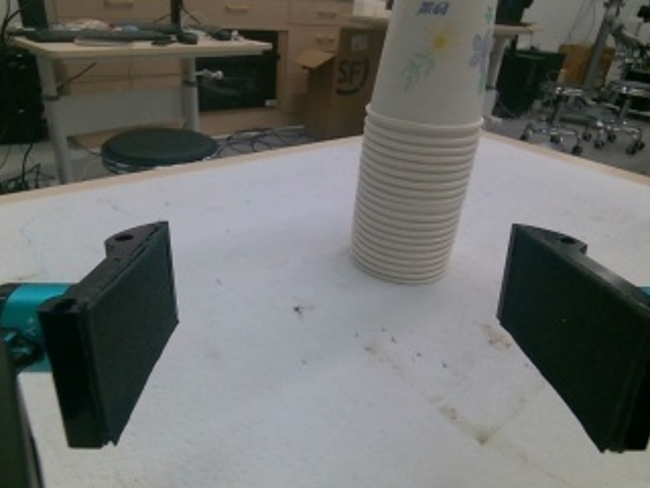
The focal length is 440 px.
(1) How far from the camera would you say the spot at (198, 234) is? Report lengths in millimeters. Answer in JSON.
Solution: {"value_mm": 336}
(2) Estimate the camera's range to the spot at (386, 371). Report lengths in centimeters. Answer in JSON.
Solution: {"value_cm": 23.1}
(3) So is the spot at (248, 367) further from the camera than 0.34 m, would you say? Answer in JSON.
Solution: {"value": false}
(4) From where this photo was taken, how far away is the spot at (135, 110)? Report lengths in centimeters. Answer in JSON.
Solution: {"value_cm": 178.4}
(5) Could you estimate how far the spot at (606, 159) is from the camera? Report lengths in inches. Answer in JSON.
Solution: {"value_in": 117.0}
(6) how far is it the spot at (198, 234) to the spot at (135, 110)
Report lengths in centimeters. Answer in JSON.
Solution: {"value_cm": 169.6}
